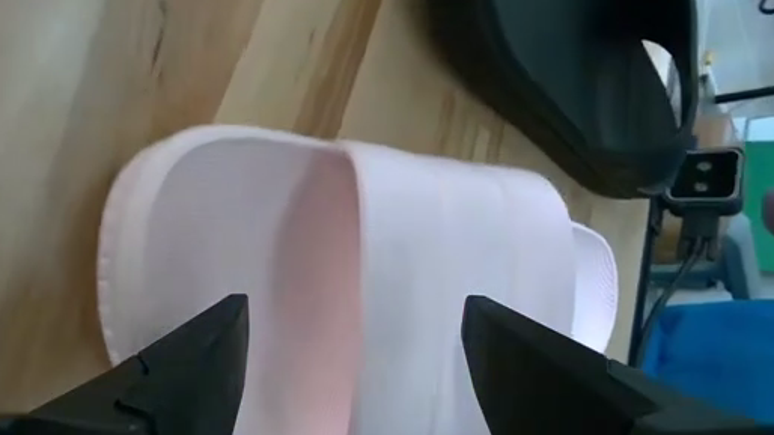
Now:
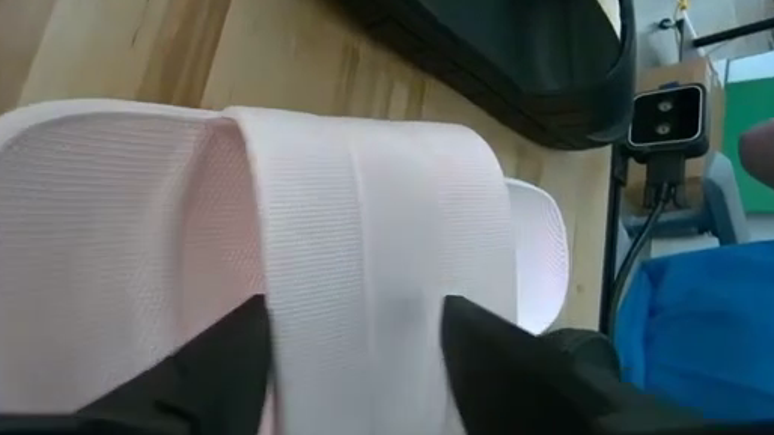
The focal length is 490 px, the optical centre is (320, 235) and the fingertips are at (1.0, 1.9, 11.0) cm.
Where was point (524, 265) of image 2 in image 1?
[581, 297]
